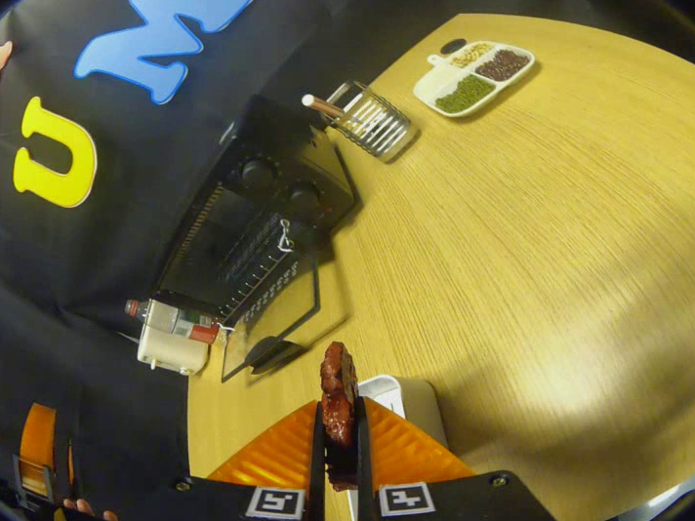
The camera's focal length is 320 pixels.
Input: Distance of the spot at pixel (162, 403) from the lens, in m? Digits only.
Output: 1.006
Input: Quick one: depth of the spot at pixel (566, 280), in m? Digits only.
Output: 0.173
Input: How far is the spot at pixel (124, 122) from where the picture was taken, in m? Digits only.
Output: 0.497
